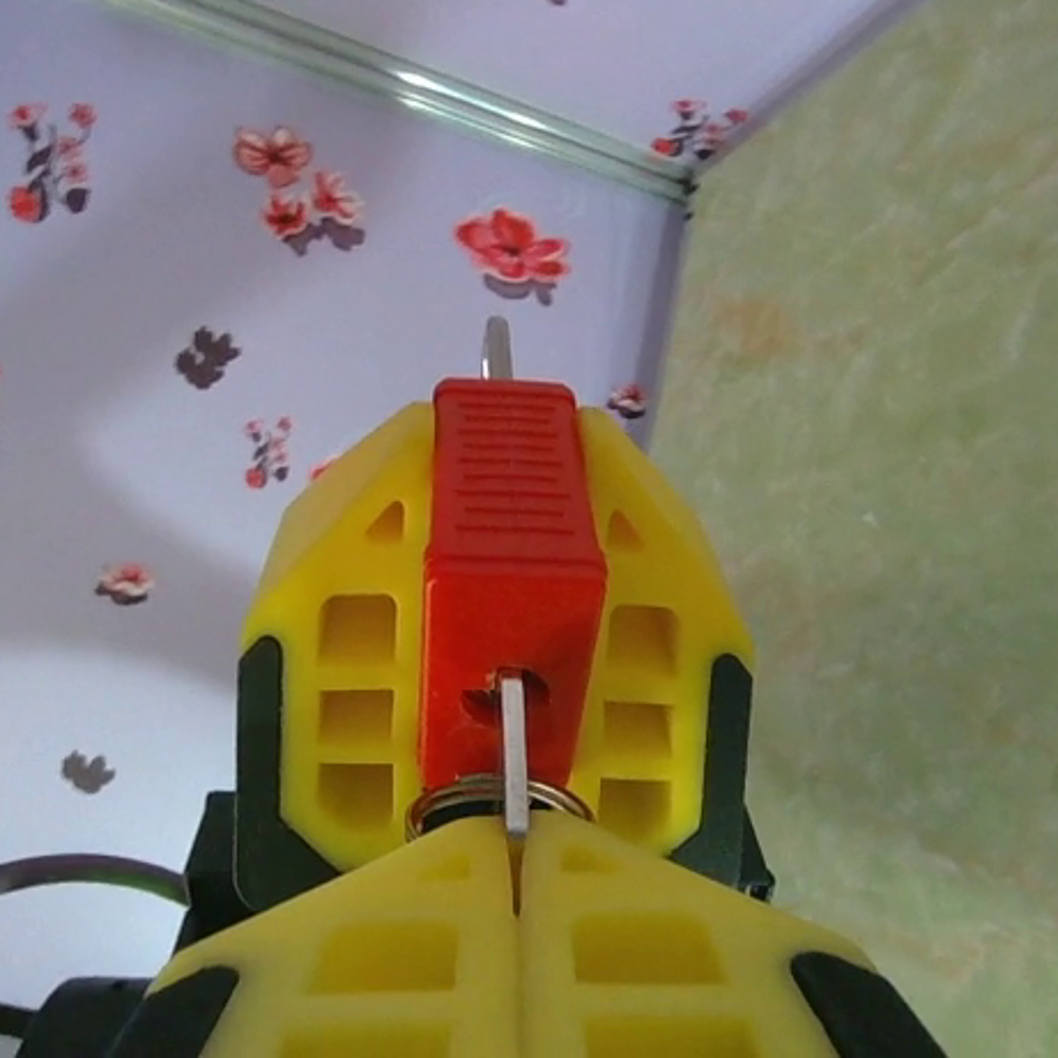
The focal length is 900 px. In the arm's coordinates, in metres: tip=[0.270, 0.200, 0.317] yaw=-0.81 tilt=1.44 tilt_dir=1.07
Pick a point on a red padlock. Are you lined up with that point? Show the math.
Red padlock: at (502, 553)
Spot straight below the gripper: right of the image
Offset right in the image ≈ 0.019 m (measured in the arm's xy plane; from this camera angle, the point appears left of the landing spot)
Offset up in the image ≈ 0.025 m
Image right, in the arm's axes = (cos(yaw), sin(yaw)) = (cos(-0.81), sin(-0.81)) = (0.689, -0.724)
Image up, in the arm's axes = (-sin(yaw), cos(yaw)) = (0.724, 0.689)
Move = offset right × image right + offset up × image up = 0.019 × (0.689, -0.724) + 0.025 × (0.724, 0.689) = (0.031, 0.003) m
New position = tip + move = (0.270, 0.200) + (0.031, 0.003) = (0.301, 0.203) m
Length of the move = √(0.031² + 0.003²) = 0.031 m
Lined up (within 0.02 m)? 0.031 ≥ 0.02, so no
